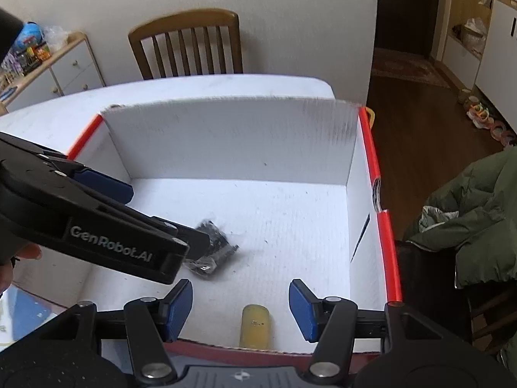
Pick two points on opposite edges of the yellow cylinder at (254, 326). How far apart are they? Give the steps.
True size ≈ 2.3 cm
Edge pixels: (241, 325), (270, 328)
Size in pixels = √((270 - 241)² + (328 - 325)²) = 29 px
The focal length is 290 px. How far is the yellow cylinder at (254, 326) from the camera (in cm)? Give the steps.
Distance = focal length · true size / size in pixels = 290 · 2.3 / 29 = 23.0 cm
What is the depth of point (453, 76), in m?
1.833
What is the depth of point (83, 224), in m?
0.090
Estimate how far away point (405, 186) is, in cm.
125.2
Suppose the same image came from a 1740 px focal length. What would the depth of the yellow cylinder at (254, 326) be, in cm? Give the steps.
Distance = focal length · true size / size in pixels = 1740 · 2.3 / 29 = 138.0 cm
